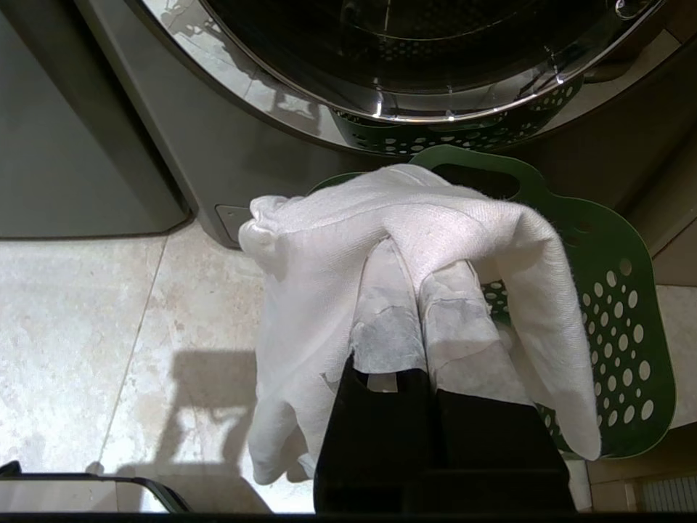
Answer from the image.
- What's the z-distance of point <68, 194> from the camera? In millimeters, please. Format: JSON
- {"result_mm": 751}
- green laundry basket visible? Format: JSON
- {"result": true}
